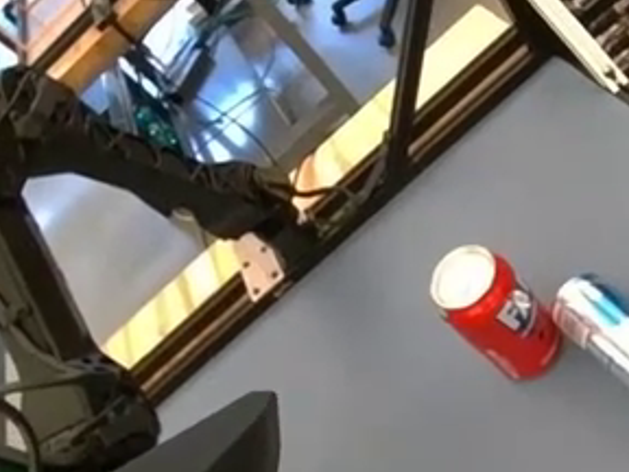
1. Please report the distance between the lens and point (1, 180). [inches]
20.6
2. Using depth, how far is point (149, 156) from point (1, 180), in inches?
6.0
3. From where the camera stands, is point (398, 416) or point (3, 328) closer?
point (3, 328)
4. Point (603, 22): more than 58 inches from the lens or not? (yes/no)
no
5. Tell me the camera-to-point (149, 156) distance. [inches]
25.7
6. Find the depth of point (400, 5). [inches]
113.6
